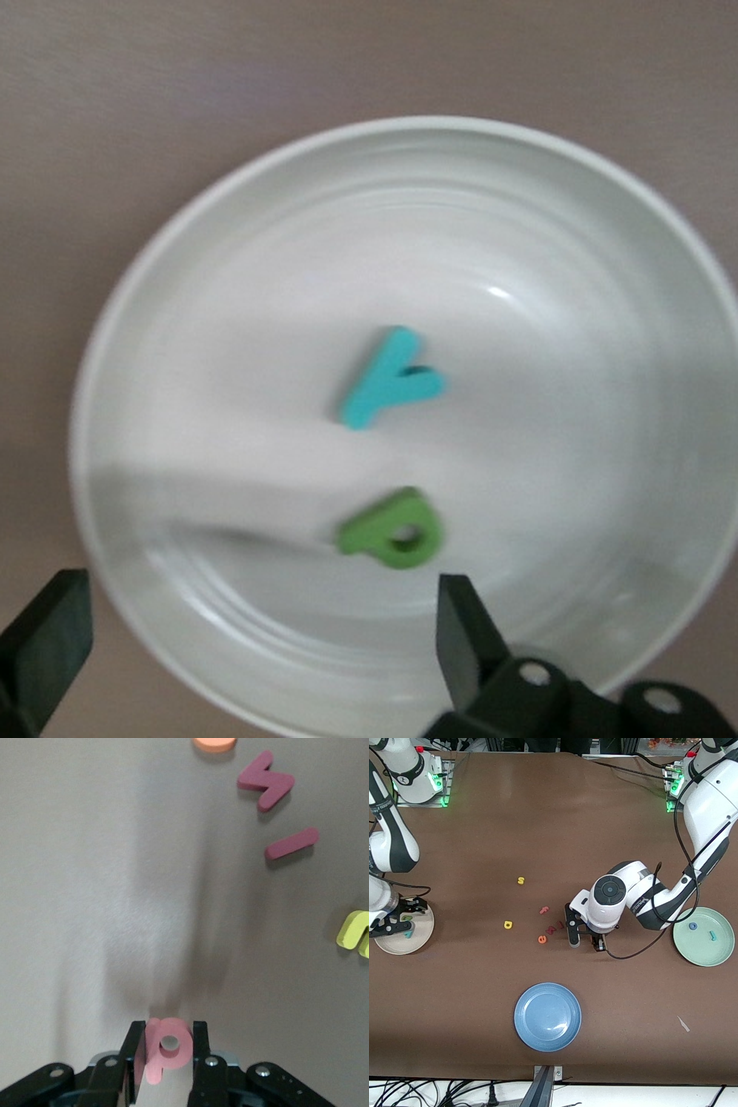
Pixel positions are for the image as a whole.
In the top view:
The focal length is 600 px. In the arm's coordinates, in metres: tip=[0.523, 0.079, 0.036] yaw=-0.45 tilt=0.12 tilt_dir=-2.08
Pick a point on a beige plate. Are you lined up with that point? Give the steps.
Beige plate: pixel (120, 384)
Going straight down, the gripper lands at: (275, 524)
Offset right in the picture ≈ -0.042 m
Offset up in the picture ≈ 0.053 m
Picture right, in the arm's axes = (cos(yaw), sin(yaw)) = (cos(-0.45), sin(-0.45)) = (0.900, -0.435)
Picture up, in the arm's axes = (-sin(yaw), cos(yaw)) = (0.435, 0.900)
Move = offset right * picture right + offset up * picture up = -0.042 * (0.900, -0.435) + 0.053 * (0.435, 0.900) = (-0.015, 0.066) m
New position = tip + move = (0.523, 0.079) + (-0.015, 0.066) = (0.508, 0.145) m
Length of the move = sqrt((-0.015)^2 + 0.066^2) = 0.068 m
Lined up (within 0.02 m)? 0.068 >= 0.02, so no
